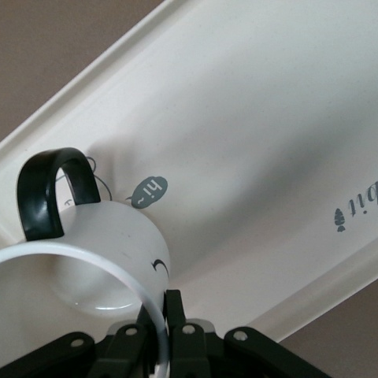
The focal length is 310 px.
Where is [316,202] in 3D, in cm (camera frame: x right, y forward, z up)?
(8.6, 20.7, -0.9)

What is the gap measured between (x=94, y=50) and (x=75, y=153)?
76 millimetres

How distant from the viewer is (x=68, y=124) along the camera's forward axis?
0.189 meters

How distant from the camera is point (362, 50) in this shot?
0.185 m

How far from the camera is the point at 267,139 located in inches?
7.70

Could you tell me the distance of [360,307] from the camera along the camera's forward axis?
22.6 centimetres

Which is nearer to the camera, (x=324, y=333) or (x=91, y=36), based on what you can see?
(x=91, y=36)

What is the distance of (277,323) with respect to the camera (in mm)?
224

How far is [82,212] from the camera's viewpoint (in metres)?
0.150

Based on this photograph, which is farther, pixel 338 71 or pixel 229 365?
pixel 338 71

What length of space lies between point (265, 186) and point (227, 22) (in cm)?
10.2

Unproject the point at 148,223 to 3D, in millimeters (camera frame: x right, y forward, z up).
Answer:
(-25, 191, -21)

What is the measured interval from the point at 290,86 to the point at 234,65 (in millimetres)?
37

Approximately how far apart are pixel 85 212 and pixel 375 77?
18.9 centimetres

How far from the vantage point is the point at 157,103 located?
0.188 metres

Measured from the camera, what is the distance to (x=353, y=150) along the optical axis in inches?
7.86

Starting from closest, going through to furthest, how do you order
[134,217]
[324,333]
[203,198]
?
[134,217], [203,198], [324,333]

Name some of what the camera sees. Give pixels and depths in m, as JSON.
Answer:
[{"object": "black loop handle", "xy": [39, 197], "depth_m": 0.113}]
